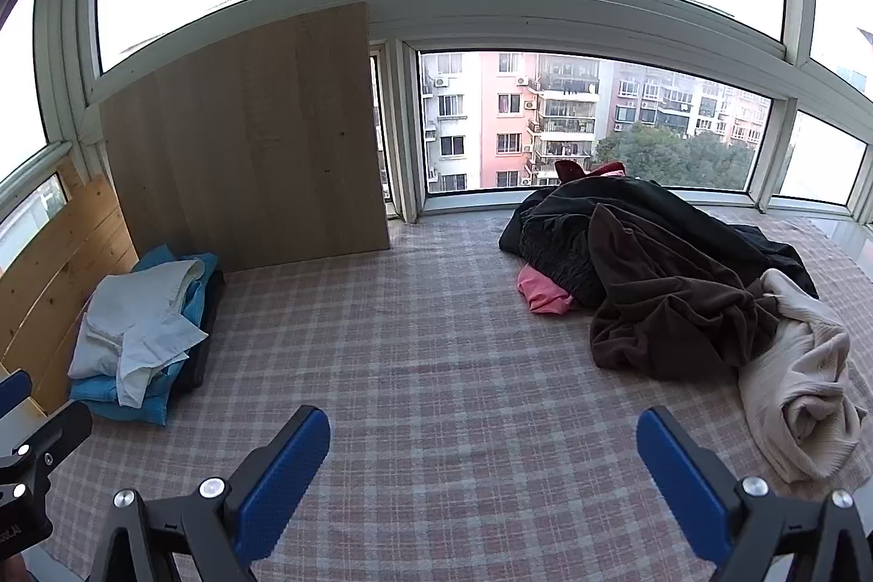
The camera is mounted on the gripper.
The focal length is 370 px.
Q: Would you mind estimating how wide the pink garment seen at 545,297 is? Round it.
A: approx. 5 cm
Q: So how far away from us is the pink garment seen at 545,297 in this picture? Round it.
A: approx. 49 cm
